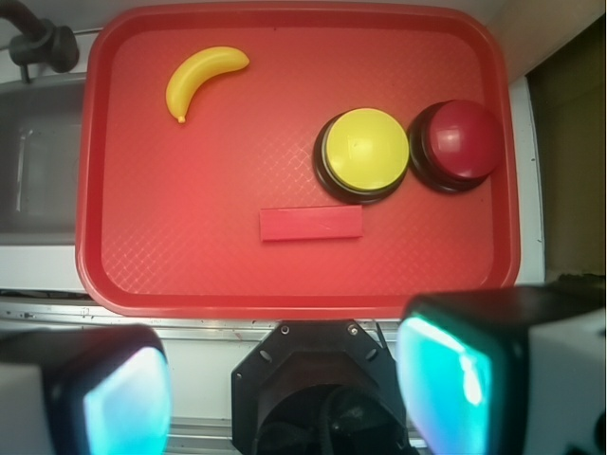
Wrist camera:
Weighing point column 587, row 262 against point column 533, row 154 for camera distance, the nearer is point column 587, row 262.
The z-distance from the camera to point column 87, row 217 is 277 mm.
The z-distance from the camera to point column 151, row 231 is 290 mm.
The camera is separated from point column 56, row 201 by 303 mm.
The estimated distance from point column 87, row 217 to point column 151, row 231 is 58 mm.
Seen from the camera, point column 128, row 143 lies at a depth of 295 mm.
